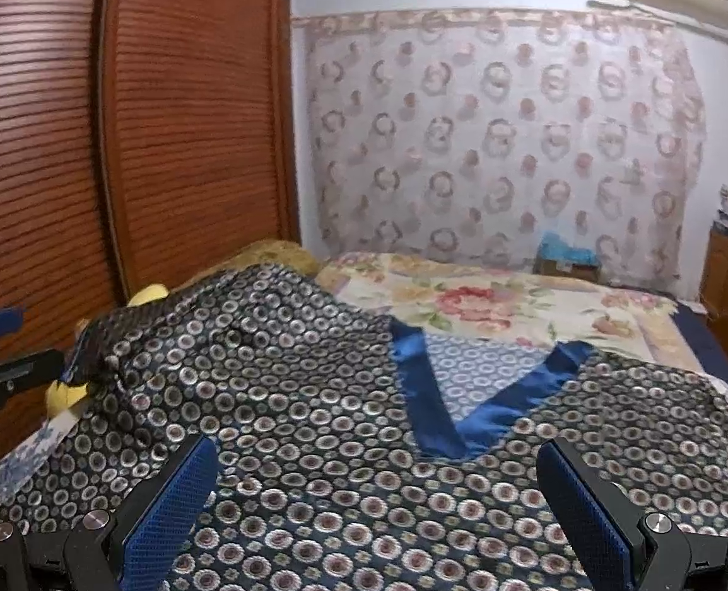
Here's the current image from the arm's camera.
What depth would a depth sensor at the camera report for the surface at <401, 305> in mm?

1187

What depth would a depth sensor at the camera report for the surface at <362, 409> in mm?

304

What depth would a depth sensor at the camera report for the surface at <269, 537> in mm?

193

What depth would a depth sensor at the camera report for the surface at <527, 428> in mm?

268

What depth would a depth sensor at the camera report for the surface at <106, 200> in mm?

739

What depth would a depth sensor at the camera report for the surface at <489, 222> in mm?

2002

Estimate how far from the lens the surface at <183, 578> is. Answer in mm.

163

